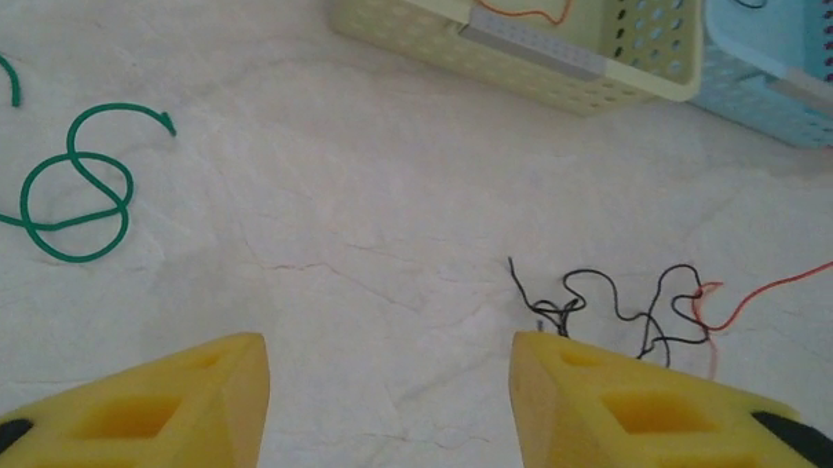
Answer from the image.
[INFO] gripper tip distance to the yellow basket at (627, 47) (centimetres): 32.7
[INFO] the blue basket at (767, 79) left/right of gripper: right
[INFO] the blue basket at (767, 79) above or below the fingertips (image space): above
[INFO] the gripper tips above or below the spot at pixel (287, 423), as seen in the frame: above
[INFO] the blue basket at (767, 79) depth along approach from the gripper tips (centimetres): 24.6
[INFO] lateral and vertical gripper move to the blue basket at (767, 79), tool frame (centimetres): 23.4 right, then 2.9 down
